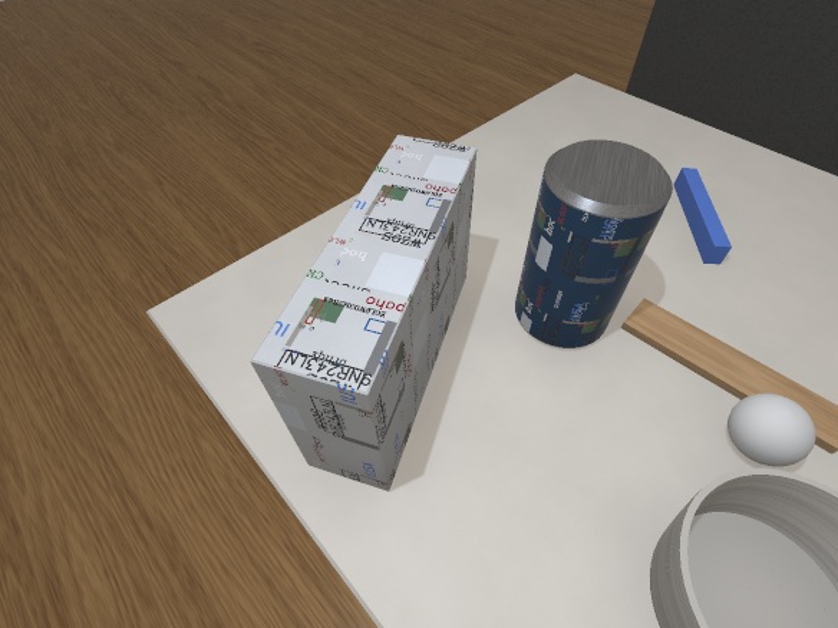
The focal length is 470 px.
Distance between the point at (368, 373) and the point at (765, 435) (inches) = 8.5 in
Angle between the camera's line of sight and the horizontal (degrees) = 52°
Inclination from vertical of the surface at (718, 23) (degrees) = 0°
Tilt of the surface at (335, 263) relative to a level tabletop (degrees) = 0°
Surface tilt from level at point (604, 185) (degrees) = 0°
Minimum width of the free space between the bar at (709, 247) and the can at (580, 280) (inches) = 3.9 in
